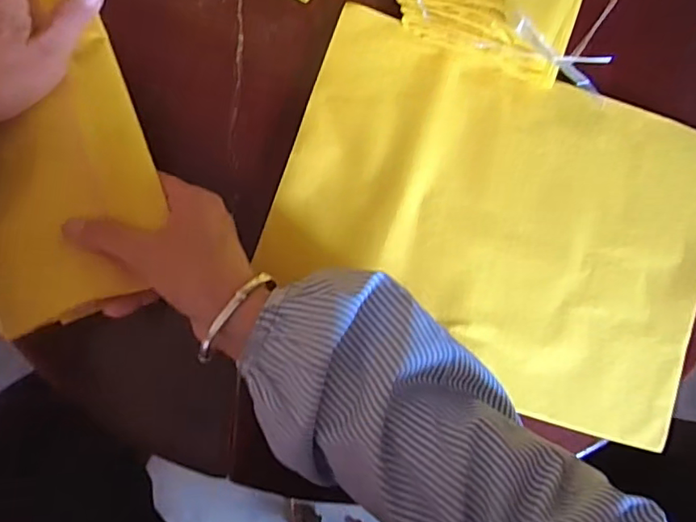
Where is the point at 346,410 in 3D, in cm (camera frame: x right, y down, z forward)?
(0.0, 8.1, 30.3)

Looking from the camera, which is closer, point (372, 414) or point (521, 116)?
point (372, 414)

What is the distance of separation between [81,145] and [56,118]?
0.078 feet

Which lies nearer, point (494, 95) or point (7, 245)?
point (7, 245)

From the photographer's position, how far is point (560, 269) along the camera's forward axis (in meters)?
0.434

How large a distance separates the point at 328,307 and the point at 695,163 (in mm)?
352

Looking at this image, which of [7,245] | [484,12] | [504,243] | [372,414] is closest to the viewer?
[372,414]

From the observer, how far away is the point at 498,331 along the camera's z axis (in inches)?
16.70

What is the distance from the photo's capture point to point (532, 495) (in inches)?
10.98

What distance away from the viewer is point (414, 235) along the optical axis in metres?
0.422

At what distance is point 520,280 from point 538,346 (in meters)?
0.053

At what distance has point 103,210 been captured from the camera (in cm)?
34.8

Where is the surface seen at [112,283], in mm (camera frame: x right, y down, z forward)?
(-143, 13, 342)

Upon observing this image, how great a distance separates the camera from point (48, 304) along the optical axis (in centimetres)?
34.2

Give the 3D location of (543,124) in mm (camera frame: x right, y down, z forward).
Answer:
(162, -112, 445)

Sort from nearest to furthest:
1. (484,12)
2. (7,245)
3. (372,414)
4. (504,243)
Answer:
(372,414) < (7,245) < (484,12) < (504,243)

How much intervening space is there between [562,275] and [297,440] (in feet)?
0.821

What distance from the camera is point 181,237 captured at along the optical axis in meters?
0.340

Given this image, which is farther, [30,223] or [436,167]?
[436,167]

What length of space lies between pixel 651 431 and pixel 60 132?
1.587ft

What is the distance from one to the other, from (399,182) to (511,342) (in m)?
0.152

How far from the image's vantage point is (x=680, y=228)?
0.443 metres

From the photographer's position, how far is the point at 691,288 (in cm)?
44.2
